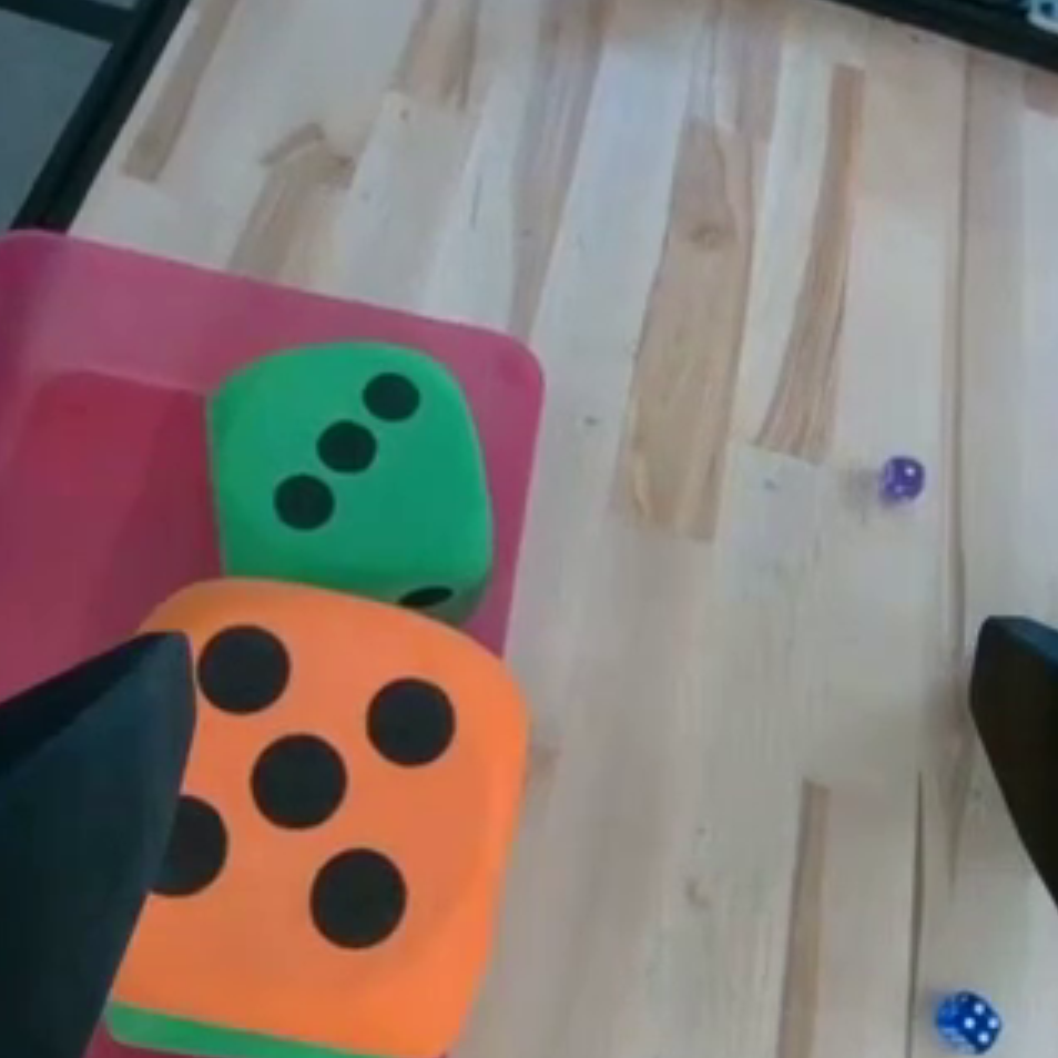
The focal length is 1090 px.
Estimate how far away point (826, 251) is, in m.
0.49
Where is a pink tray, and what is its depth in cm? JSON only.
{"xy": [34, 527], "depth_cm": 37.0}
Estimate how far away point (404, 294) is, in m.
0.44
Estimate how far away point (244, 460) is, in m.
0.31
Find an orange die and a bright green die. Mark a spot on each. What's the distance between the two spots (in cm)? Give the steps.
Orange die: at (307, 943), depth ≈ 18.6 cm
Bright green die: at (347, 447), depth ≈ 31.3 cm
Gap across the image ≈ 9.2 cm
Depth gap = 31.3 - 18.6 = 12.7 cm
Straight-line distance = sqrt(gap across the image^2 + depth gap^2) = sqrt(9.2^2 + 12.7^2) = 15.7 cm
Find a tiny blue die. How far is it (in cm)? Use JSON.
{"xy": [966, 1023], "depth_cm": 34.9}
